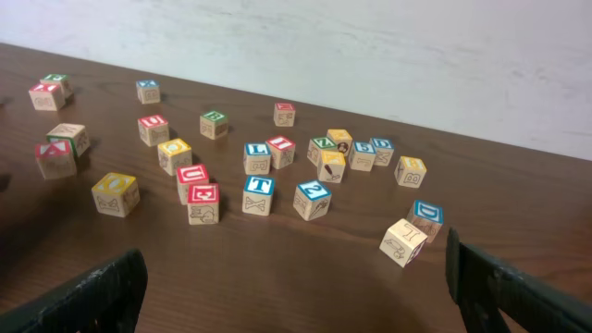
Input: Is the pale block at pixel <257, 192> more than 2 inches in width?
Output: No.
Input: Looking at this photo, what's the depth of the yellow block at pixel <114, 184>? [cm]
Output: 29.1 centimetres.
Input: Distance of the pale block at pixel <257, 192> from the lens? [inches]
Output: 12.2 inches.
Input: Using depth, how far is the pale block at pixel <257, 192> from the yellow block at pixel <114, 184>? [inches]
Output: 5.5 inches.
